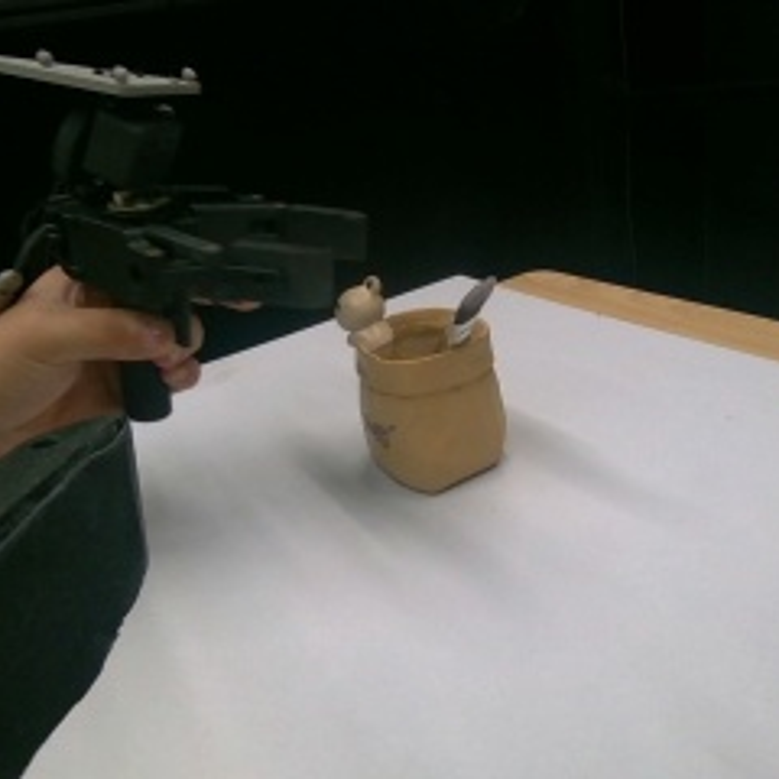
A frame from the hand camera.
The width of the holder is 73 mm.
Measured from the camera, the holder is 350 mm away.
